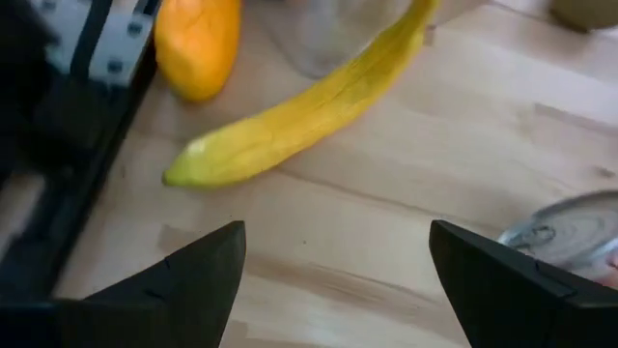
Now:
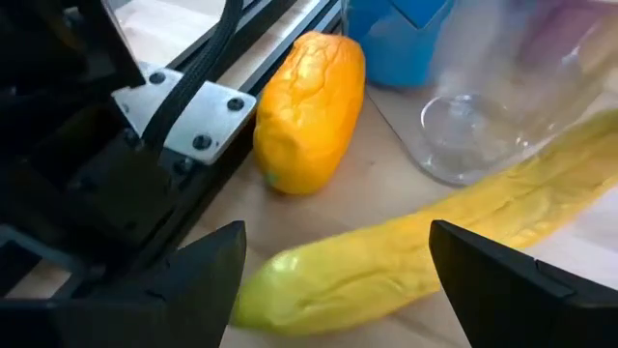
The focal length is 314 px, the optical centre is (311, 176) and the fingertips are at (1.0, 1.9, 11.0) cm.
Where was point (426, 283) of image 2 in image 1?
[291, 147]
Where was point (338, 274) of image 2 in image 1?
[233, 148]
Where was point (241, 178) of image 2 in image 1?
[156, 90]
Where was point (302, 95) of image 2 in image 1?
[188, 21]
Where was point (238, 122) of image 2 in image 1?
[142, 44]
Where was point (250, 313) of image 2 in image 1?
[178, 178]
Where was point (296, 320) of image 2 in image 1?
[210, 177]
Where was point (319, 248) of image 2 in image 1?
[218, 135]
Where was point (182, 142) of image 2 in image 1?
[100, 70]
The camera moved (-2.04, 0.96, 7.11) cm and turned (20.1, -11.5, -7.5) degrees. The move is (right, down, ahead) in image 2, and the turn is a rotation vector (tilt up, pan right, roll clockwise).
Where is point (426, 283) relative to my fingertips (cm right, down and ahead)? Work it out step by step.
Match in image 1: (291, 147)
Lens distortion: small
Without the rotation = (291, 147) rotated by (-20.1, 11.5, 7.5) degrees = (352, 261)
Parallax in x = 352 - 426 = -74 px
Pixels from centre = 352 - 311 = 41 px
Depth = (focal length * move right - pixels from centre * move ahead) / parallax = (314 * (-2.04) - 41 * 7.11) / (-74) = (-640.56 - 291.51) / (-74) = -932.07 / (-74) = 12.6 cm
Right of the camera = (x - centre x) * depth / focal length = (426 - 311) * 12.6 / 314 = 4.6 cm
Down from the camera = (y - centre y) * depth / focal length = (283 - 176) * 12.6 / 314 = 4.3 cm
From the fingertips = (right, down, depth) - fingertips = (4.6, 4.3, 12.6) - (1.0, 1.9, 11.0) = (3.6, 2.4, 1.6) cm
Between the fingers? no
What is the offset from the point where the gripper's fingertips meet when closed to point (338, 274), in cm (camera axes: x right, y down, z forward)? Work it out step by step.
Match in image 1: (233, 148)
Lens distortion: small
Without the rotation = (233, 148) rotated by (-20.1, 11.5, 7.5) degrees = (294, 253)
Parallax in x = 294 - 338 = -44 px
Pixels from centre = 294 - 311 = -17 px
Depth = (focal length * move right - pixels from centre * move ahead) / parallax = (314 * (-2.04) - (-17) * 7.11) / (-44) = (-640.56 - (-120.87)) / (-44) = -519.69 / (-44) = 11.8 cm
Right of the camera = (x - centre x) * depth / focal length = (338 - 311) * 11.8 / 314 = 1.0 cm
Down from the camera = (y - centre y) * depth / focal length = (274 - 176) * 11.8 / 314 = 3.7 cm
From the fingertips = (right, down, depth) - fingertips = (1.0, 3.7, 11.8) - (1.0, 1.9, 11.0) = (0.0, 1.8, 0.8) cm
Between the fingers? no
